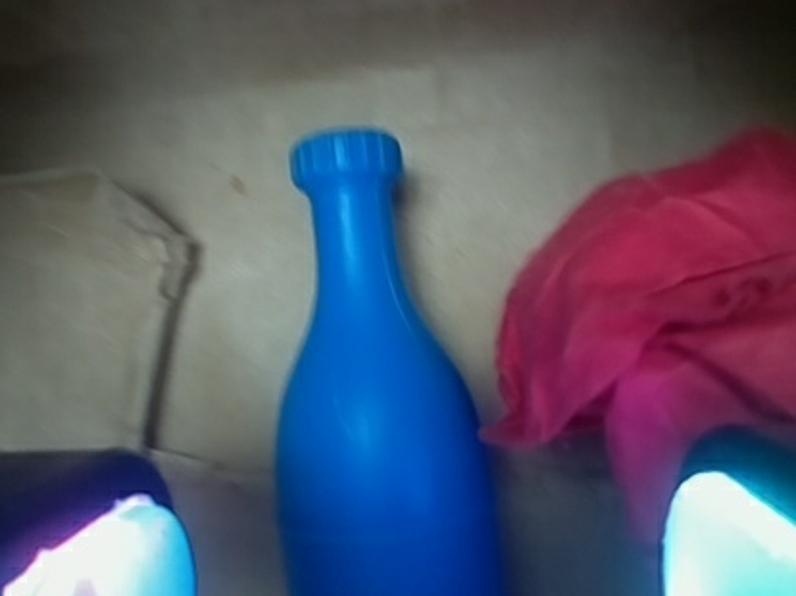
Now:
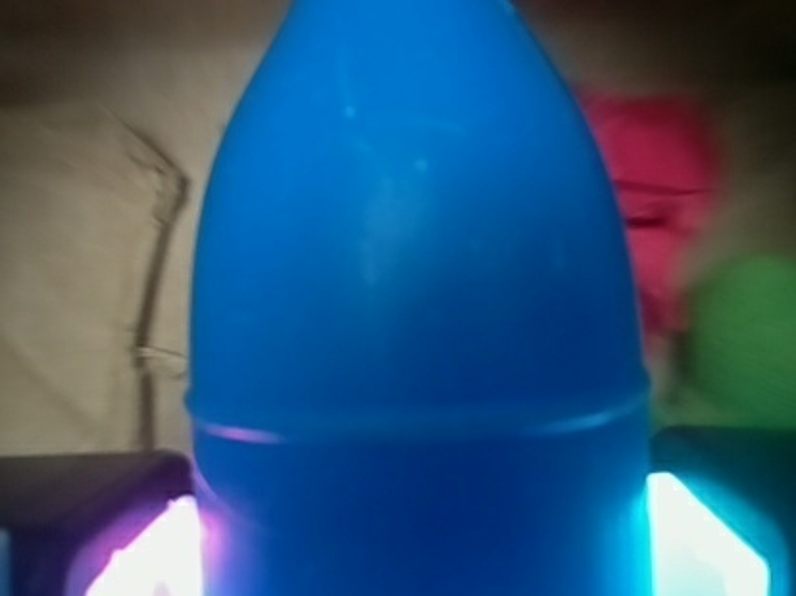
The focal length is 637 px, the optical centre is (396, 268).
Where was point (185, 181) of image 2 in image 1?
[195, 248]
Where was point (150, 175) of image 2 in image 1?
[154, 244]
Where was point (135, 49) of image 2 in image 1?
[132, 97]
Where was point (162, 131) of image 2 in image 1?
[166, 191]
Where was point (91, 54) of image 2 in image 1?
[82, 106]
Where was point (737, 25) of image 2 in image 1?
out of view
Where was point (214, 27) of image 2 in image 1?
[222, 67]
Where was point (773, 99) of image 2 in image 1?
out of view
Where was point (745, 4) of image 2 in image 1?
out of view
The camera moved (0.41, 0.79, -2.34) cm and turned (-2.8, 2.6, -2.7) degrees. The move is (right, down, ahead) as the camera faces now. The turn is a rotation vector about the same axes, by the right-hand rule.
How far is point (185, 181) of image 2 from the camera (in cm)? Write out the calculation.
In image 1: (195, 248)
Lens distortion: small
With the camera's turn undone = (195, 248) rotated by (2.8, -2.6, 2.7) degrees = (164, 206)
Disparity in y = 206 - 181 = 25 px
Pixels from centre = 206 - 268 = -62 px
Depth = (focal length * move down - pixels from centre * move ahead) / disparity = (637 * 0.79 - (-62) * (-2.34)) / 25 = (503.23 - 145.08) / 25 = 358.15 / 25 = 14.3 cm
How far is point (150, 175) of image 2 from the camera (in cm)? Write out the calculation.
In image 1: (154, 244)
Lens distortion: small
With the camera's turn undone = (154, 244) rotated by (2.8, -2.6, 2.7) degrees = (122, 200)
Disparity in x = 122 - 150 = -28 px
Pixels from centre = 122 - 396 = -274 px
Depth = (focal length * move right - pixels from centre * move ahead) / disparity = (637 * 0.41 - (-274) * (-2.34)) / (-28) = (261.17 - 641.16) / (-28) = -379.99 / (-28) = 13.6 cm
